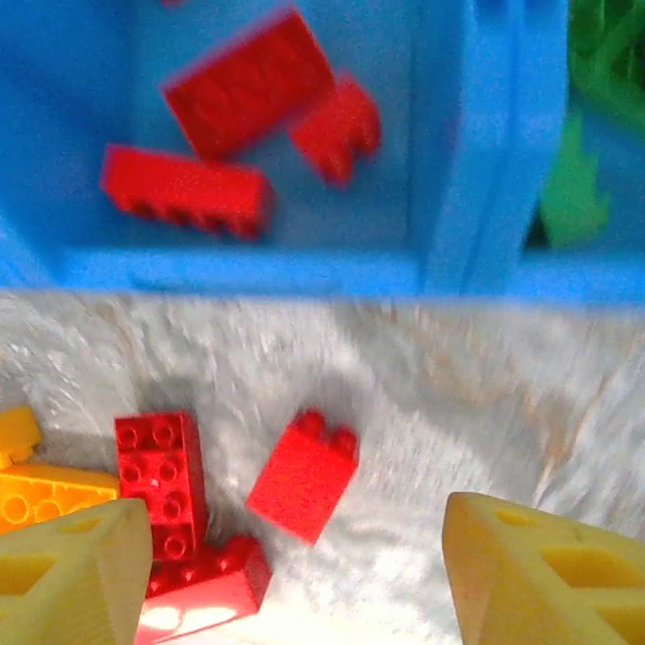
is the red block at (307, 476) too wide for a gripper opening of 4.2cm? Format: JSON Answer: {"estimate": false}
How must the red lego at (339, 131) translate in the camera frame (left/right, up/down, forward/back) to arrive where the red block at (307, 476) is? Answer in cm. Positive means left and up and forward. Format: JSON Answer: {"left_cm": 1.2, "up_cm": -13.2, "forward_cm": 0.6}
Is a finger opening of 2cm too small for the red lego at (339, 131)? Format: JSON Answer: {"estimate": true}
